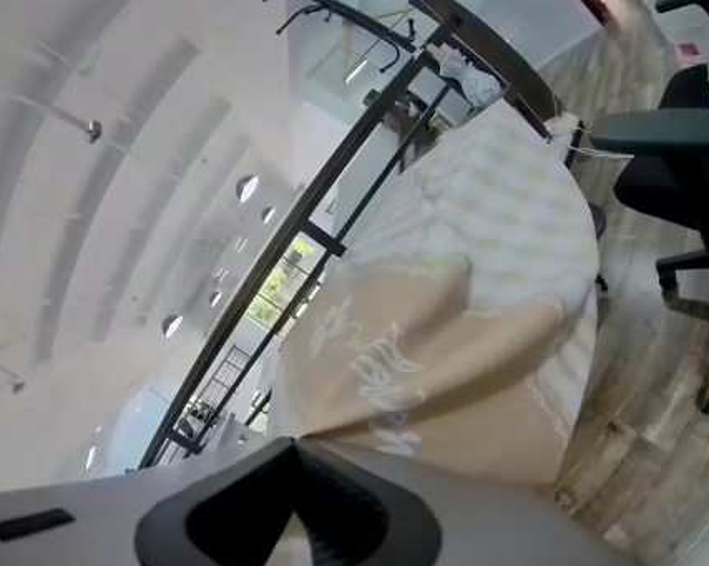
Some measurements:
> So how far away from us is the spot at (467, 200) in this picture (millimeters)?
442 mm
> How far from the camera would you say the spot at (90, 170) is (millimeters)?
2074 mm
> Checking: how far is the spot at (512, 204) from my camera right now (millimeters)?
339 mm
> Judging from the image, how far is the spot at (90, 170) from the spot at (467, 200) (millimeters)?
4157 mm
> The spot at (93, 155) is how far from the camera (millimeters)?
2021 mm
> Camera distance of the spot at (445, 161) (millimeters)?
622 mm
